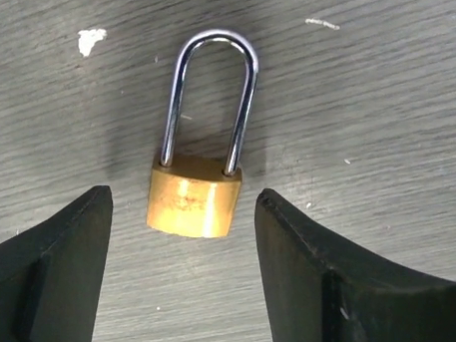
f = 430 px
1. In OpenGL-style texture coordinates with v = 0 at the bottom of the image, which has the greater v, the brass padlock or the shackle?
the shackle
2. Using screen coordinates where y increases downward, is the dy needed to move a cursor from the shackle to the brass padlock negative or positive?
positive
